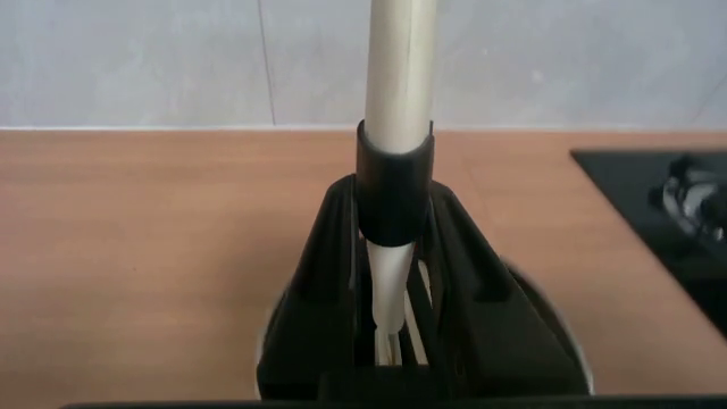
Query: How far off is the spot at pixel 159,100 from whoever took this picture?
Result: around 0.628 metres
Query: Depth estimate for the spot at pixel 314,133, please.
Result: around 0.647 metres
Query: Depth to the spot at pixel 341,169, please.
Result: around 0.575 metres
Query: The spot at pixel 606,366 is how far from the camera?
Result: around 0.384 metres
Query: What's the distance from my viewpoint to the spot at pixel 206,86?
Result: around 0.620 metres
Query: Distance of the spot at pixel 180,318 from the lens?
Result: around 0.371 metres
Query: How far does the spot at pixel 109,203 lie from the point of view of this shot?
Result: around 0.475 metres
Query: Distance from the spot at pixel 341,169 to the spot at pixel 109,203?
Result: around 0.318 metres
